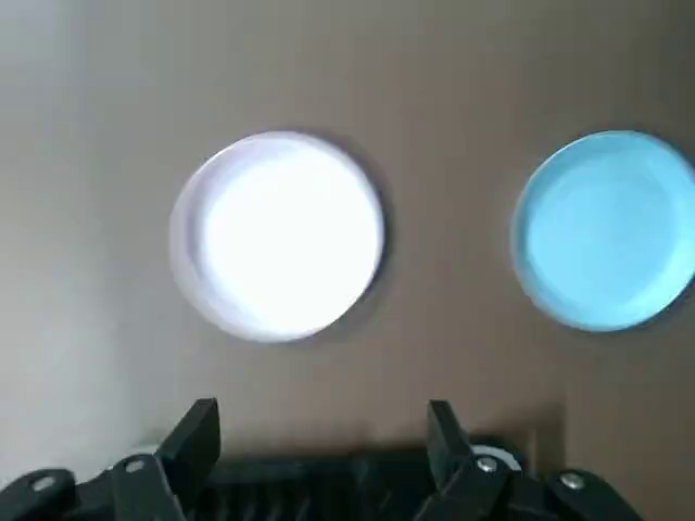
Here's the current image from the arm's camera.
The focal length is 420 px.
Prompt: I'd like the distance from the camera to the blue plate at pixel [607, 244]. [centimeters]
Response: About 41.3 centimeters.

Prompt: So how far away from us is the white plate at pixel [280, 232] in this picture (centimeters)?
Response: About 40.3 centimeters.

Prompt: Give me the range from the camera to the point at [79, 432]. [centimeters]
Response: About 41.5 centimeters.

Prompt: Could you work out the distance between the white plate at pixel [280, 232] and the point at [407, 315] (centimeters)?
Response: About 14.8 centimeters.

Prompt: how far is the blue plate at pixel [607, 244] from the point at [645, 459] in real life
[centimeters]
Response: About 23.1 centimeters.

